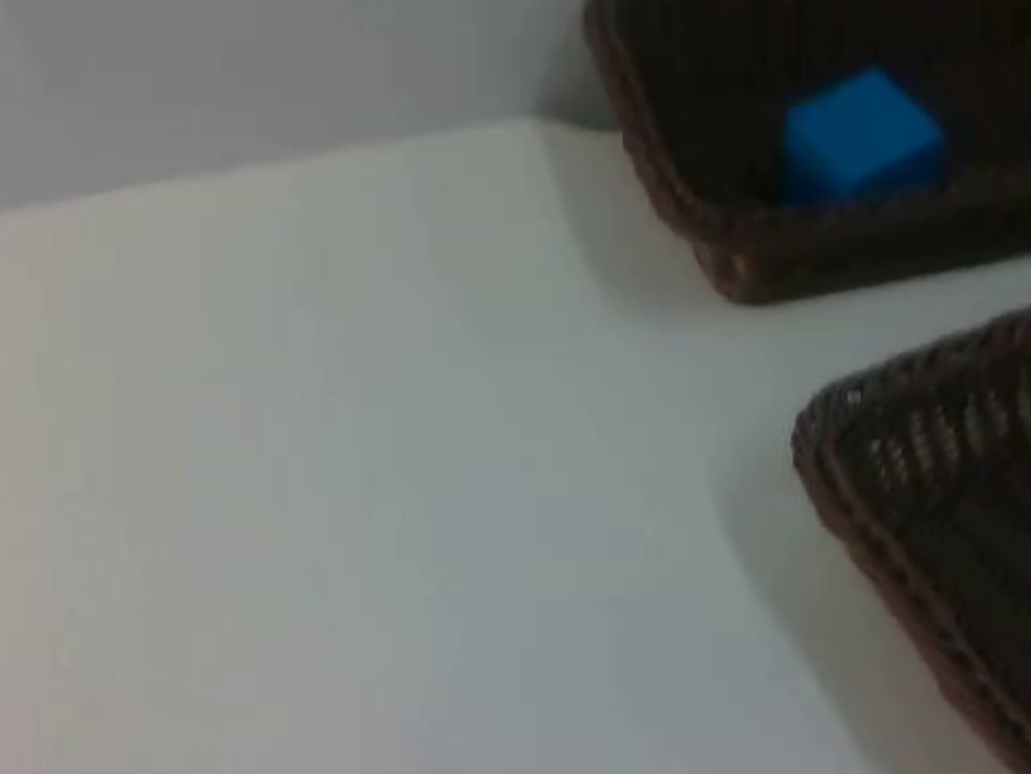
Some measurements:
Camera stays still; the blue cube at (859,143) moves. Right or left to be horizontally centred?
Left.
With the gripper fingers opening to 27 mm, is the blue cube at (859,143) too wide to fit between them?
Yes.
